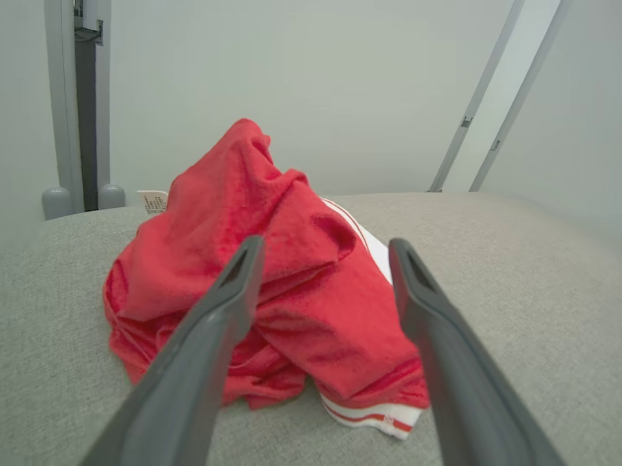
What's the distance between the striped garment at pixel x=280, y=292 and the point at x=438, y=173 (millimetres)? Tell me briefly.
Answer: Looks like 1224 mm.
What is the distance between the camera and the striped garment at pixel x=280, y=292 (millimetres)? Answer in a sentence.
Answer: I'd say 149 mm.
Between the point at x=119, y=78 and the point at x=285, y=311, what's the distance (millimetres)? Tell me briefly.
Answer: Roughly 534 mm.
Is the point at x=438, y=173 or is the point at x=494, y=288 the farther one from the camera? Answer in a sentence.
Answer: The point at x=438, y=173 is the more distant one.
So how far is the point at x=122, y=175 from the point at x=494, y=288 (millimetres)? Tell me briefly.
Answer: Around 612 mm, point to point.
